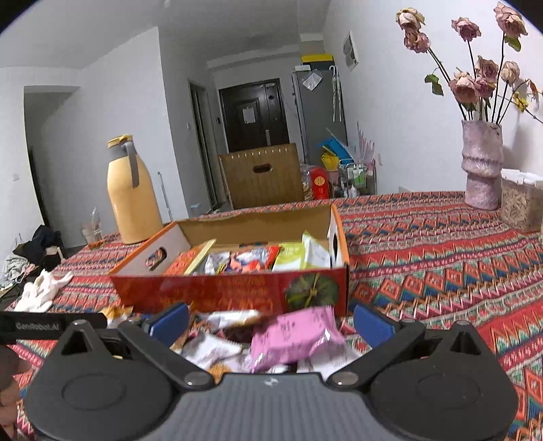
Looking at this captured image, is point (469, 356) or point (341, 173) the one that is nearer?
point (469, 356)

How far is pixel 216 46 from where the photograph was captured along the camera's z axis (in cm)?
317.9

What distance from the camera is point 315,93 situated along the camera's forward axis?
262.0 centimetres

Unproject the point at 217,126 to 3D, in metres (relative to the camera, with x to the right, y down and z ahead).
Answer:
(-1.010, -2.165, 4.207)

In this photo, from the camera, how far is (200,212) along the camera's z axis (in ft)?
10.755

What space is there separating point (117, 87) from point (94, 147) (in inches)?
33.85

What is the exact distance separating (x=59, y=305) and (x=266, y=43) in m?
4.662

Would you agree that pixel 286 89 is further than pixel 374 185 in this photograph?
Yes

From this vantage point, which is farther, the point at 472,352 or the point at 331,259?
the point at 331,259

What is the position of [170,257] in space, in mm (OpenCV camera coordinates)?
(-195, 24, 456)

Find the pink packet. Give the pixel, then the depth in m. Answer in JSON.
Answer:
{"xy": [295, 334], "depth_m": 0.213}

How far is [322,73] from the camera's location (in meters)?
2.491

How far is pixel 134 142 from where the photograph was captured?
8.303 feet

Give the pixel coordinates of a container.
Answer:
(521, 204)

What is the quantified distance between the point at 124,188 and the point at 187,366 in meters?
0.673

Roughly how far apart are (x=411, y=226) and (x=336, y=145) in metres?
2.303

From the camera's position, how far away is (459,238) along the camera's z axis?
38.2 cm

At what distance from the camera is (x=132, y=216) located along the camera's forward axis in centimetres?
62.0

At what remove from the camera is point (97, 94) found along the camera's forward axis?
223.3 cm
